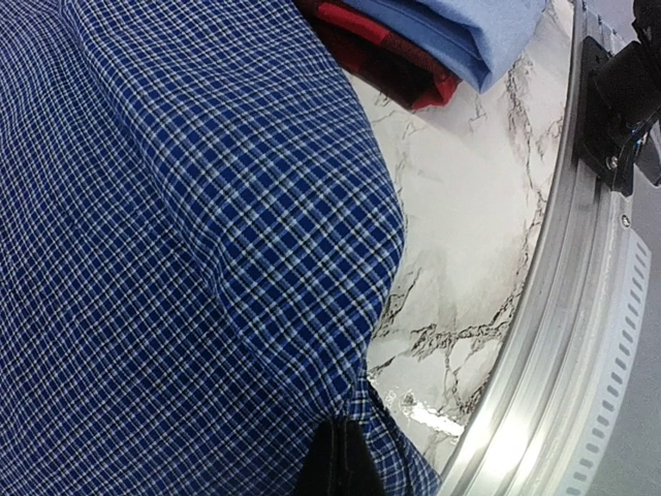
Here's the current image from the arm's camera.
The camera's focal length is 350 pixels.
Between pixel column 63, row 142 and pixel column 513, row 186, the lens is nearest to pixel column 63, row 142.
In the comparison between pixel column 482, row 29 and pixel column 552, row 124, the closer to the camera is pixel column 482, row 29.
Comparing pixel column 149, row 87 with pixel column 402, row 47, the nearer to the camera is pixel column 149, row 87.
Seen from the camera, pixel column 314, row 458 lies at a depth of 7 cm.
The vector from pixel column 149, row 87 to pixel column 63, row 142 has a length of 7 cm.
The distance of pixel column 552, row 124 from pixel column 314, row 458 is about 26 cm.
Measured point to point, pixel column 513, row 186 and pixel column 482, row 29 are 10 cm apart.
